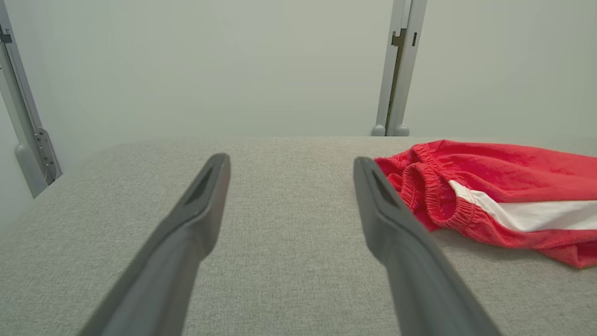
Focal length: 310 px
Of the pair the point at (423, 268) and the point at (221, 249), the one farther out is the point at (221, 249).
From the viewpoint of this photo, the point at (77, 183) is 39.5 centimetres away.
Judging by eye, the point at (40, 131) is 83.6 centimetres from the camera.
The nearer to the camera, of the point at (231, 212) and the point at (147, 319), is the point at (147, 319).
In this image, the depth of the point at (315, 302) is roughly 25.2 centimetres.
